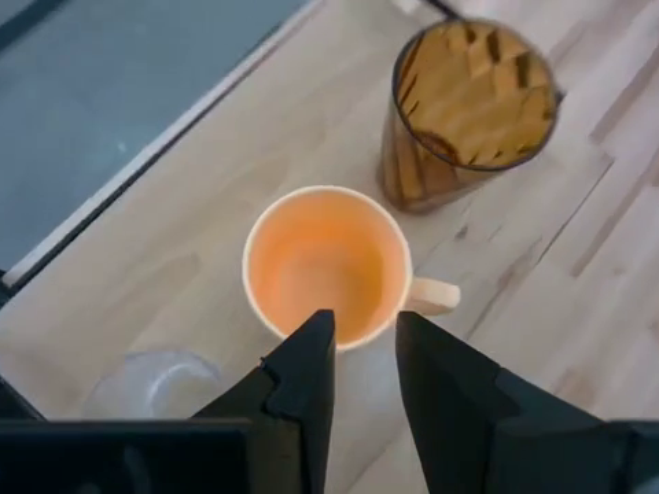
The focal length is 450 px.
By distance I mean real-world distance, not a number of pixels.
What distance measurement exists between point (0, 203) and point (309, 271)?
1.467 metres

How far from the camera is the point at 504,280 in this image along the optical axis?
0.494 m

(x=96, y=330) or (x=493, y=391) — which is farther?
(x=96, y=330)

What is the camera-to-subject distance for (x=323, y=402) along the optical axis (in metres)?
0.080

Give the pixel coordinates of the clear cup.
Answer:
(151,384)

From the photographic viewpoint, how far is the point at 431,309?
264mm

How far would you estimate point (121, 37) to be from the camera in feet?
5.047

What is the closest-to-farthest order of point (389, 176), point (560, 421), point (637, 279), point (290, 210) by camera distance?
point (560, 421)
point (290, 210)
point (389, 176)
point (637, 279)

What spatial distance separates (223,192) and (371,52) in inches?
7.08

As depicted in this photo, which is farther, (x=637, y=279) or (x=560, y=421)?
(x=637, y=279)

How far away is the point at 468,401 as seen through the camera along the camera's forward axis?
0.065 m

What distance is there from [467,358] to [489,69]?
0.232m

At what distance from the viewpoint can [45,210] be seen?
1335 mm

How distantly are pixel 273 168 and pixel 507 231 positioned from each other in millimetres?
298

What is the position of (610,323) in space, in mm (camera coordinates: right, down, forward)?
(312, 85, 491)

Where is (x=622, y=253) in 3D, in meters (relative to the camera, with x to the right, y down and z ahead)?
(0.327, 0.007, 0.494)

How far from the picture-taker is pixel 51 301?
1.001 feet

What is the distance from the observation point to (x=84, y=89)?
1.469 meters
